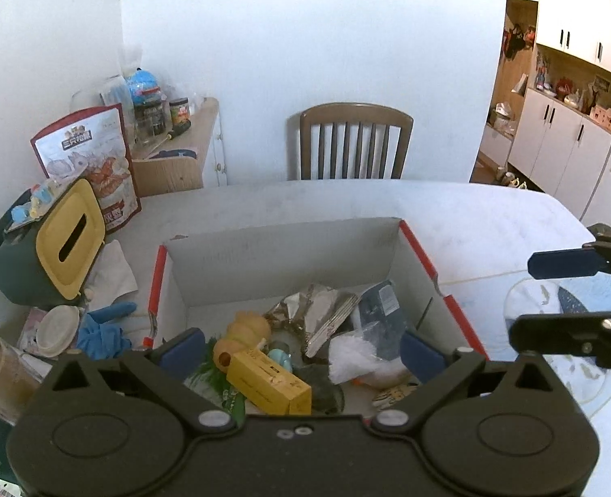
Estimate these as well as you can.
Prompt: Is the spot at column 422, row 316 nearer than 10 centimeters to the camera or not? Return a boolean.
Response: false

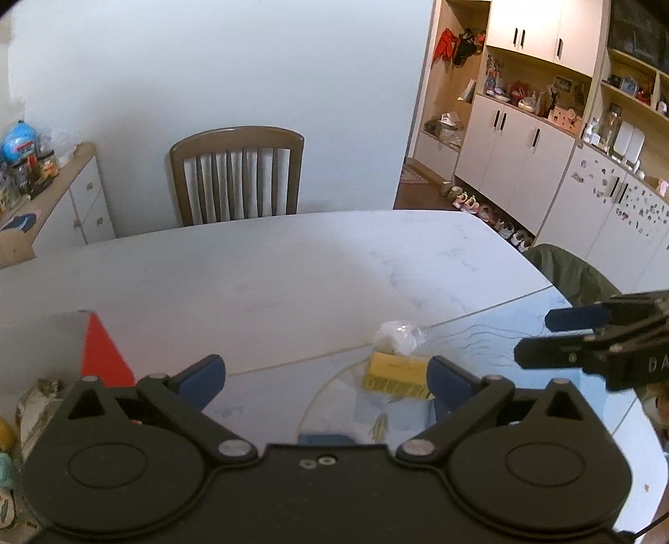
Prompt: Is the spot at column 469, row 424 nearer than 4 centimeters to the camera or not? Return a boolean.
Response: false

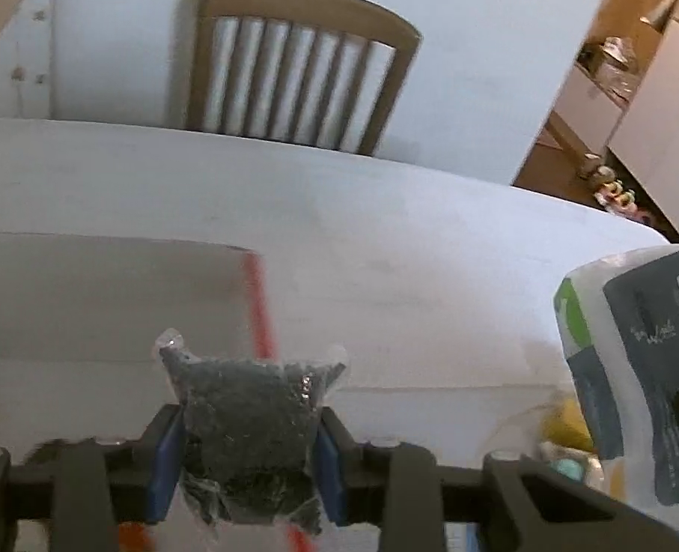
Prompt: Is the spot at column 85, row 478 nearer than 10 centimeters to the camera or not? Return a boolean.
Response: true

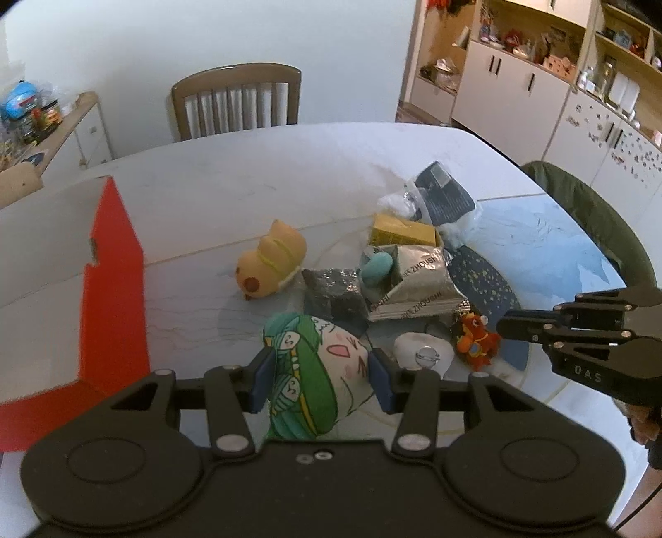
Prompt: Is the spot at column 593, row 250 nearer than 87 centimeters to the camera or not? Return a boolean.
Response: true

